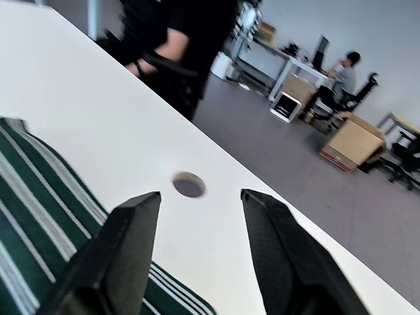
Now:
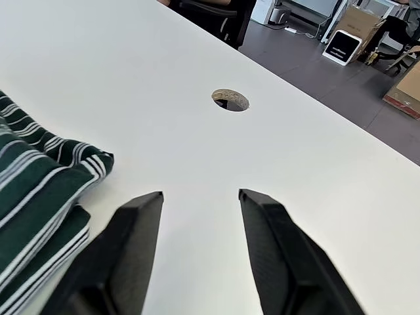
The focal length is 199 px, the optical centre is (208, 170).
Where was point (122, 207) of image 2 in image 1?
on the gripper
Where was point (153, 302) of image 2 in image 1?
out of view
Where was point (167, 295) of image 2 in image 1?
out of view
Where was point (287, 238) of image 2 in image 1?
on the gripper
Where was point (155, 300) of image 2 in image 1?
out of view
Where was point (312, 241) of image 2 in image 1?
on the gripper
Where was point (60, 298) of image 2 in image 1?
on the gripper
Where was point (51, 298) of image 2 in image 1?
on the gripper
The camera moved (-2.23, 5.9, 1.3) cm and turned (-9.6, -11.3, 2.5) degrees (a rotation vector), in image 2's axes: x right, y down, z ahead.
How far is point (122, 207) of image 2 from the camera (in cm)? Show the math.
Match in image 1: it moves with the camera, so can't triangulate
Estimated depth: about 7.5 cm
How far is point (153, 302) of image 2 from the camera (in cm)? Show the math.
Match in image 1: out of view, so can't triangulate
Estimated depth: about 11.0 cm
